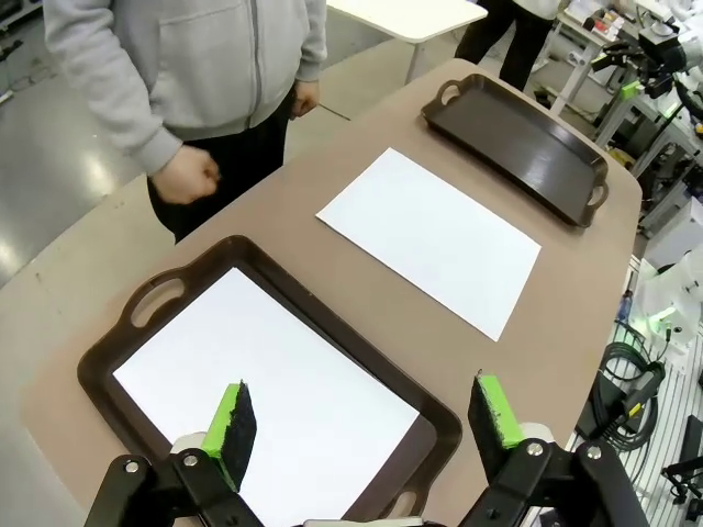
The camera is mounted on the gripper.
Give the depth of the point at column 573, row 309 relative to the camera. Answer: Roughly 56.8 cm.
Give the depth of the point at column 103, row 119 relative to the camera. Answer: Roughly 43.5 cm.
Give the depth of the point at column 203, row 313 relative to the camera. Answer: Roughly 46.9 cm.
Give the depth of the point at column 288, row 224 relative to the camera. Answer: Roughly 56.3 cm.
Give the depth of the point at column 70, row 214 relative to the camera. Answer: Roughly 150.0 cm.
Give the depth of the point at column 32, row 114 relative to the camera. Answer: Roughly 182.1 cm.
